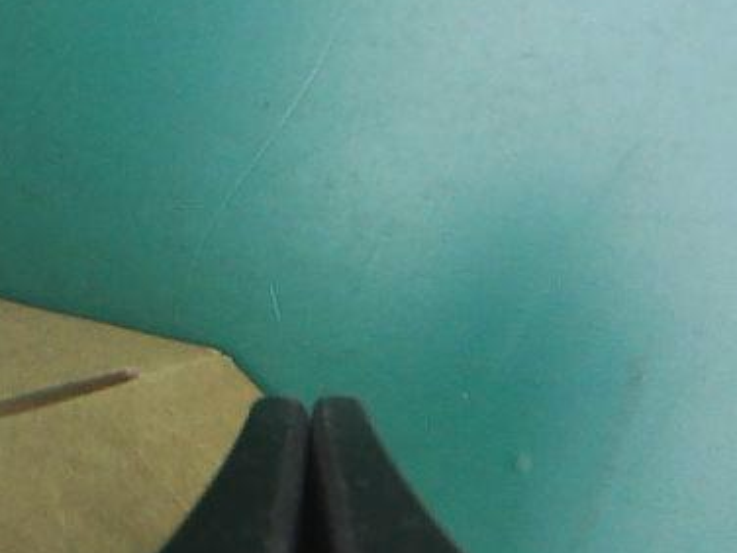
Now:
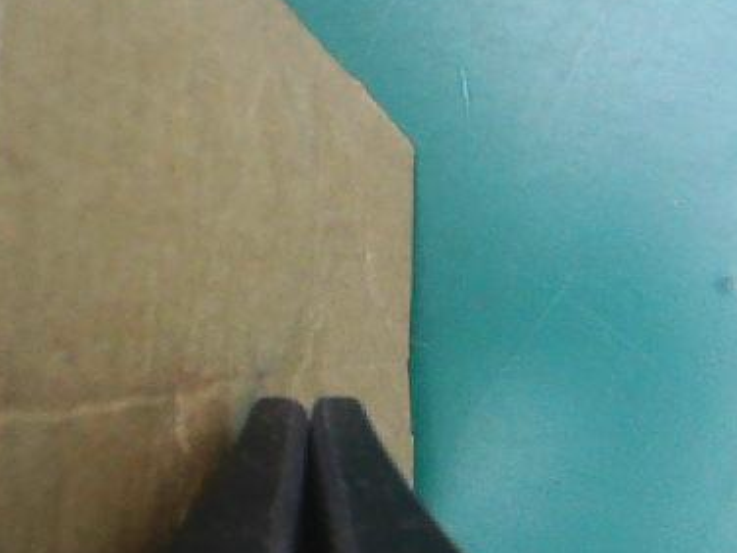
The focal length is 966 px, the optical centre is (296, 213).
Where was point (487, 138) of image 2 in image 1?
[301, 350]
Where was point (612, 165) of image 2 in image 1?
[409, 367]
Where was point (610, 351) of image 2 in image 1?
hidden
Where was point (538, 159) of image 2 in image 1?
[347, 366]
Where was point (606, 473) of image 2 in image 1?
out of view
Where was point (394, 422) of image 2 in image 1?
out of view
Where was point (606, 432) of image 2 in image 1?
out of view
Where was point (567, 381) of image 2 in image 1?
out of view
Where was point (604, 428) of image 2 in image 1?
out of view
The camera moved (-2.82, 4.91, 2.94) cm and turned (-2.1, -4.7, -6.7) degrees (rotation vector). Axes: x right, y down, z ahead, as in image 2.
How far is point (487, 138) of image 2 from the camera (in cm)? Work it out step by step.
Match in image 1: (301, 350)
Lens distortion: small
With the camera's turn undone = (301, 350) rotated by (2.1, 4.7, 6.7) degrees = (366, 319)
Disparity in y = 319 - 138 = 181 px
Pixels from centre = 319 - 213 = 106 px
Depth = (focal length * move down - pixels from centre * move ahead) / disparity = (966 * 4.91 - 106 * 2.94) / 181 = (4743.06 - 311.64) / 181 = 4431.42 / 181 = 24.5 cm
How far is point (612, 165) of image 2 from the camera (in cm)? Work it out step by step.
Match in image 1: (409, 367)
Lens distortion: small
With the camera's turn undone = (409, 367) rotated by (2.1, 4.7, 6.7) degrees = (472, 349)
Disparity in y = 349 - 165 = 184 px
Pixels from centre = 349 - 213 = 136 px
Depth = (focal length * move down - pixels from centre * move ahead) / disparity = (966 * 4.91 - 136 * 2.94) / 184 = (4743.06 - 399.84) / 184 = 4343.22 / 184 = 23.6 cm
